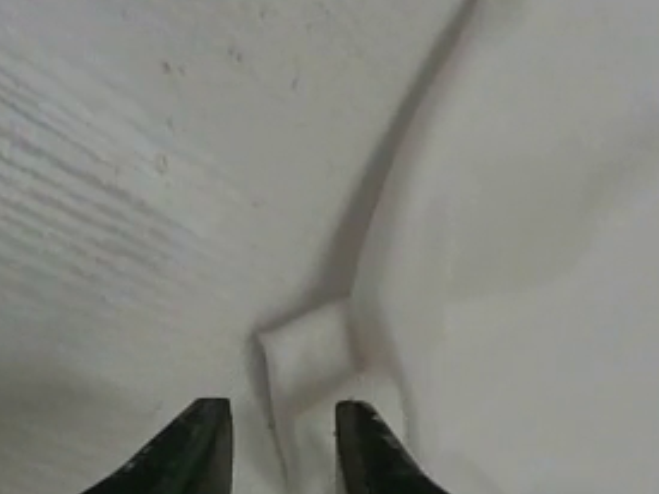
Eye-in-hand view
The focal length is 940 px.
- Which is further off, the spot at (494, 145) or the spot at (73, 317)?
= spot at (494, 145)
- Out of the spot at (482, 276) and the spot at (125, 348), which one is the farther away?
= spot at (482, 276)
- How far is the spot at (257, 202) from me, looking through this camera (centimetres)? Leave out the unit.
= 18.6
